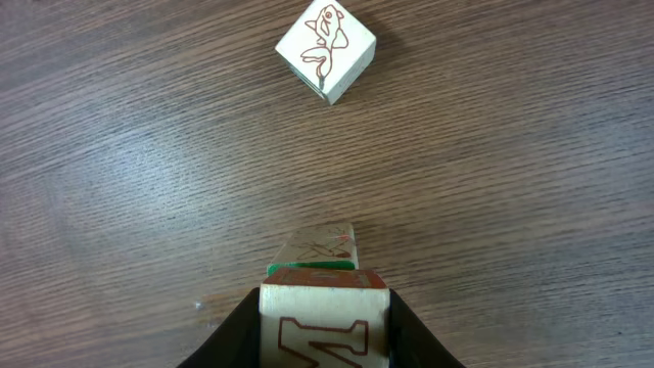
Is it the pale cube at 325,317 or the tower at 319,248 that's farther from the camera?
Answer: The tower.
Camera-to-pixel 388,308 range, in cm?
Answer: Roughly 7.8 centimetres.
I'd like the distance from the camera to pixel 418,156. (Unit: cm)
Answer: Roughly 16.3 centimetres.
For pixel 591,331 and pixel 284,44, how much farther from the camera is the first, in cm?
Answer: Roughly 2.5 centimetres.
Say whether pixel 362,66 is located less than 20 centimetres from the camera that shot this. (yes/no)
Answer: Yes.
